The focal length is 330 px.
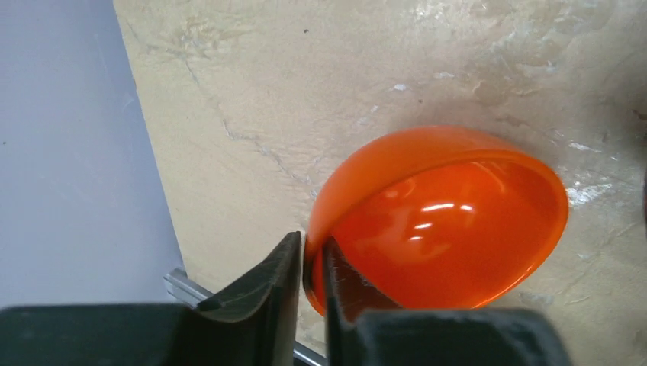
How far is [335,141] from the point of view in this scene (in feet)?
0.69

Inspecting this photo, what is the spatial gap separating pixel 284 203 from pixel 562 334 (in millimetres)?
200

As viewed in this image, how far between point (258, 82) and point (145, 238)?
0.27 metres

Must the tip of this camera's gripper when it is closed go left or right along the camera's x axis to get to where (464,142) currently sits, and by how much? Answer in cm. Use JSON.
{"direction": "right", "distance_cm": 5.4}

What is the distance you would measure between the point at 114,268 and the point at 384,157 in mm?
369

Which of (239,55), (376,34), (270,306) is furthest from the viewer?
(239,55)

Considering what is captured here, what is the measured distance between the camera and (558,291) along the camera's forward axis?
181mm

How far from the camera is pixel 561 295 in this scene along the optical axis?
181 mm

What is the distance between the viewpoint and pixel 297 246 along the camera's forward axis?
12.8cm

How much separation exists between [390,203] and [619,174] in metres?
0.10

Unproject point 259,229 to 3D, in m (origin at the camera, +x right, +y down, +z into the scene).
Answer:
(-0.061, 0.040, 0.294)

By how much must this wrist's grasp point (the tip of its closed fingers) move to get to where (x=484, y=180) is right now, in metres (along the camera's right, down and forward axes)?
(0.083, -0.026, 0.010)

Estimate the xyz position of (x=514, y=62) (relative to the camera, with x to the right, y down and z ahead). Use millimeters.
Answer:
(82, -53, 142)

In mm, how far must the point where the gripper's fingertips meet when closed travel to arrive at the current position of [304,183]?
96

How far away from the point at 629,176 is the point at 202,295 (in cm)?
42.1

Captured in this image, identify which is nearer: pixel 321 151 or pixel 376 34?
pixel 376 34

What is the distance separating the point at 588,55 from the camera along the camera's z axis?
0.13 m

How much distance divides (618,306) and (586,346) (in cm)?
3.7

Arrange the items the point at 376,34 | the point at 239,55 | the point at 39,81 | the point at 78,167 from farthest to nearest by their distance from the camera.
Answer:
1. the point at 78,167
2. the point at 39,81
3. the point at 239,55
4. the point at 376,34

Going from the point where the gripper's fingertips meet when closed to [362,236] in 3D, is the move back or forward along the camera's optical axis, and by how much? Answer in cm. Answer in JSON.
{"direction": "forward", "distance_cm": 2.6}

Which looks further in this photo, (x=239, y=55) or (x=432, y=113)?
(x=239, y=55)

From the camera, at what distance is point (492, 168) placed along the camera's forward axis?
0.498 ft

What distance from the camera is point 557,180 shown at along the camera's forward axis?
128 mm

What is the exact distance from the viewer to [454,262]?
0.18m

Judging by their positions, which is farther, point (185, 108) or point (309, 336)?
point (309, 336)

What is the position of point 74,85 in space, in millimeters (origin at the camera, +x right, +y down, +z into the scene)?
(-208, -82, 267)

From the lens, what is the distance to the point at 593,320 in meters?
0.18
